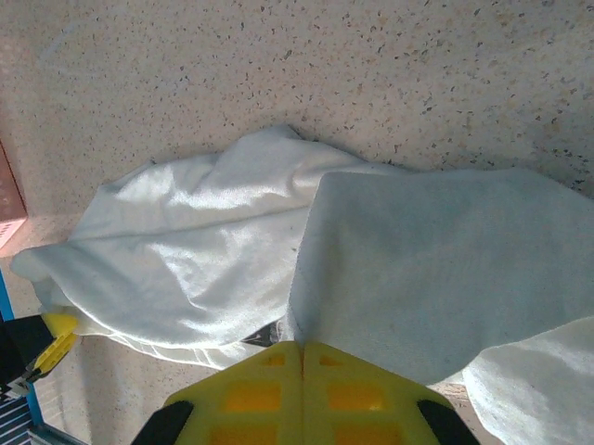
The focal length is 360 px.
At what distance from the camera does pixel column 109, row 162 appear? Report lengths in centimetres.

39.1

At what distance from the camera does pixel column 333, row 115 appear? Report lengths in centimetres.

23.3

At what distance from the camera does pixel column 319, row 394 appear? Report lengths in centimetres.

6.6

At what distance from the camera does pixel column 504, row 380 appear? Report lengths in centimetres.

18.1

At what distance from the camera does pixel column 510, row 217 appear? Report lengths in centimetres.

16.5

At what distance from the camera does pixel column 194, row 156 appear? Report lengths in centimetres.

31.2

